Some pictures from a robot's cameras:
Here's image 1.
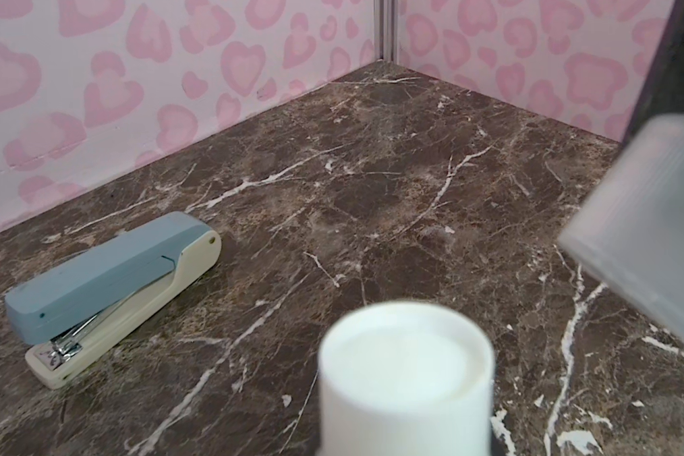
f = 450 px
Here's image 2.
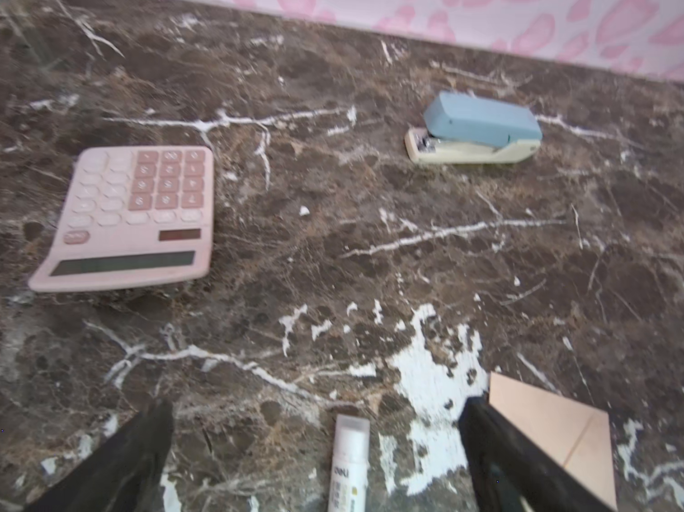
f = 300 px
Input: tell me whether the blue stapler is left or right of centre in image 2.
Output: Right.
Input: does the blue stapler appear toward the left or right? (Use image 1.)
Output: Left.
